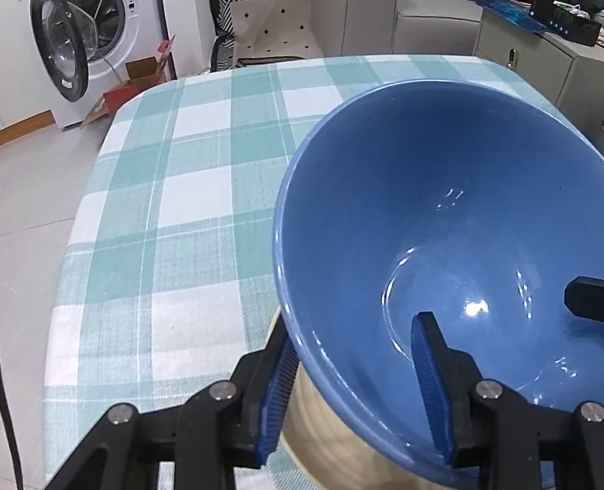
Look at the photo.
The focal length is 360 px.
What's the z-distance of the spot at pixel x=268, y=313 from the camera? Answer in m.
0.266

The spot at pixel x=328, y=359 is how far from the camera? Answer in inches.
3.5

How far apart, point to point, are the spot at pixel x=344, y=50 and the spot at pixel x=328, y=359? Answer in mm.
1243

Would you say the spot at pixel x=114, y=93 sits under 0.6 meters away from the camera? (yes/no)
no

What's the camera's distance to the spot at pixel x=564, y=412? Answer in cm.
6.3

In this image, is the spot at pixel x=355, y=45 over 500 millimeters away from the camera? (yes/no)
yes

